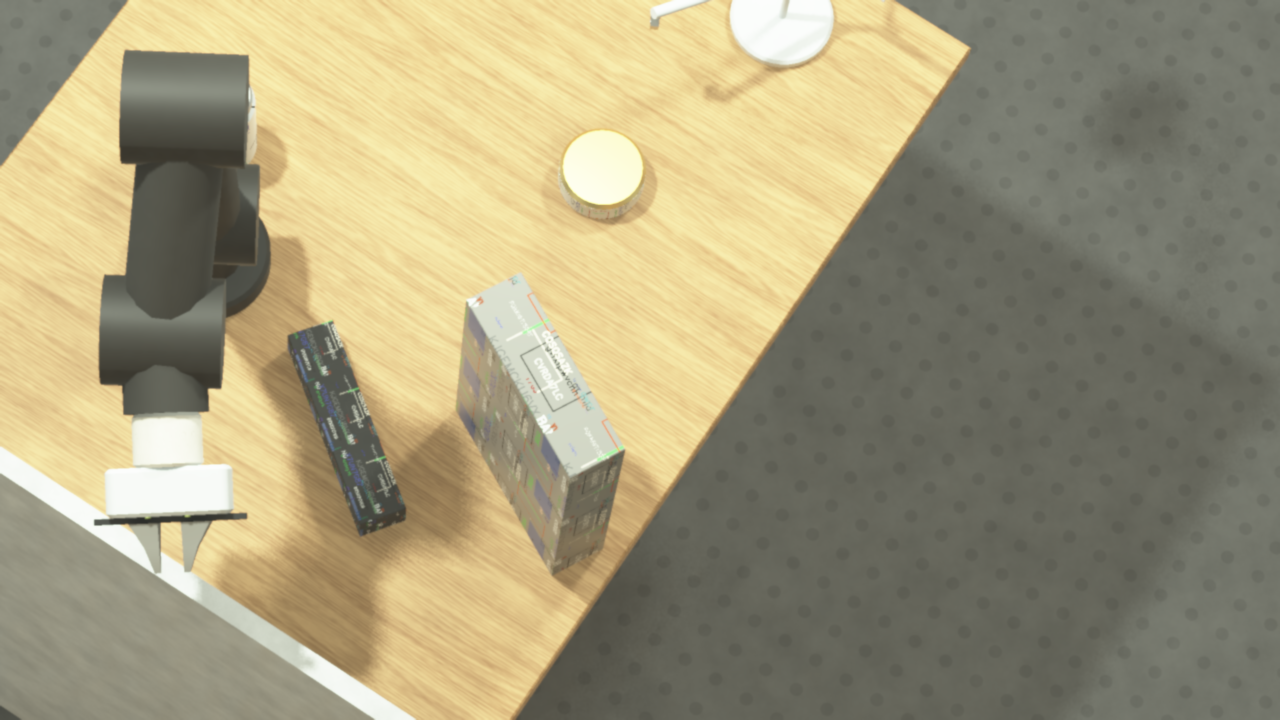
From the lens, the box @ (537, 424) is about 3.8 meters away.
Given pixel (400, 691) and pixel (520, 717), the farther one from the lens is pixel (520, 717).
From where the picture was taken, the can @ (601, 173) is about 4.1 meters away.
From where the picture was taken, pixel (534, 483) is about 3.9 meters away.
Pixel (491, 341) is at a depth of 3.8 meters.
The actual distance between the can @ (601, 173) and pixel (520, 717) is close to 1.0 meters.
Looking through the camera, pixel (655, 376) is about 4.1 meters away.
